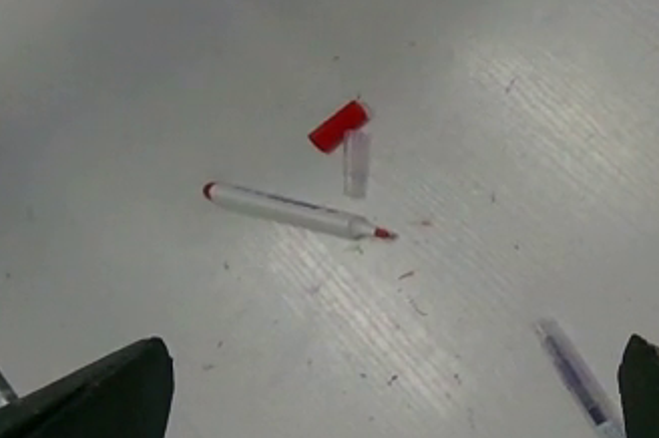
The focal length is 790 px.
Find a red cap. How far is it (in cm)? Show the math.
Location: (352, 115)
Opposite edges: (316, 147), (363, 106)
Size in the image = sqrt((363 - 316)^2 + (147 - 106)^2) = 62 px
Actual size ≈ 3.3 cm
Distance from the camera = focal length * actual size / size in the image = 790 * 3.3 / 62 = 42.0 cm
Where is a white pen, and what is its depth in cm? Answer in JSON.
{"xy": [240, 199], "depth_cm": 42.7}
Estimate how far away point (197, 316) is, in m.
0.44
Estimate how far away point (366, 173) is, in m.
0.41
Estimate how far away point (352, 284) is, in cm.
40.3
